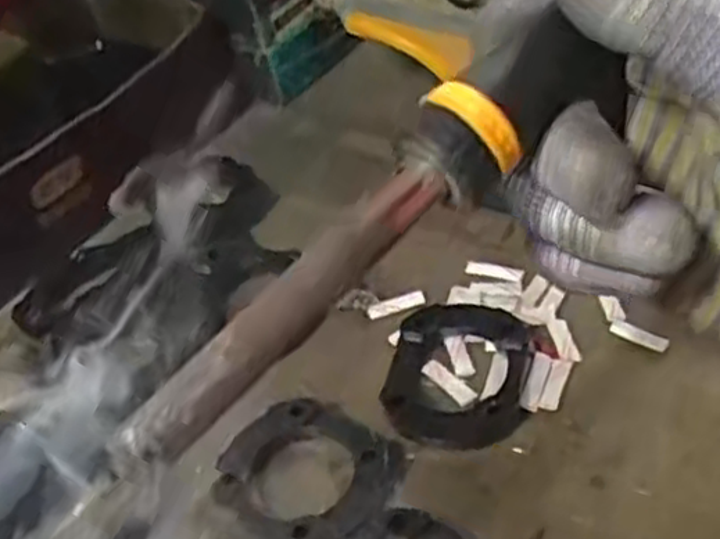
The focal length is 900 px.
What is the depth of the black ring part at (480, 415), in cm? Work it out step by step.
Endpoints: (386, 377), (528, 377)
True size ≈ 5.2 cm
Size in pixels = 528 - 386 = 142 px
Depth = focal length · true size / size in pixels = 900 · 5.2 / 142 = 33.0 cm
